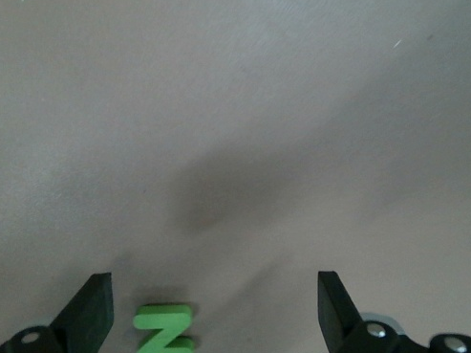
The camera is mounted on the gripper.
Is the arm lined up on the small green letter, give or take 0.04 m?
=> no
What's the depth to the small green letter?
=> 0.204 m
